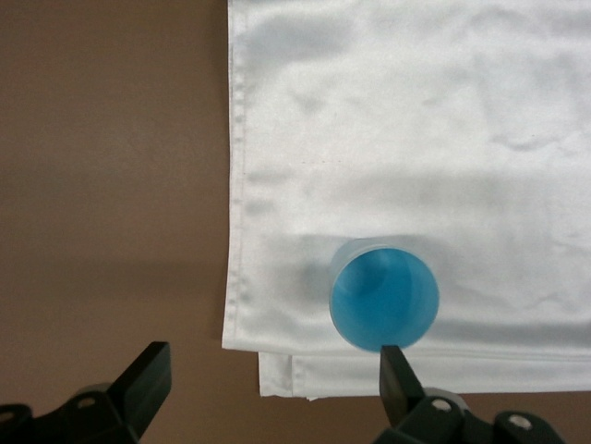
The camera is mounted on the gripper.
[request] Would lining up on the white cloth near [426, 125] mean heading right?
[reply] Yes
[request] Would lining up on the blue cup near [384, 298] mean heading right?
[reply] Yes
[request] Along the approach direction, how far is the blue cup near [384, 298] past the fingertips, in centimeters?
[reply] 14.9 centimeters
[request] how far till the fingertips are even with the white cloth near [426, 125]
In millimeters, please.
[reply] 156 millimeters
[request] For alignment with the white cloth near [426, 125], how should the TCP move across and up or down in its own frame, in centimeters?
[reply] Right 12.0 centimeters, up 13.6 centimeters
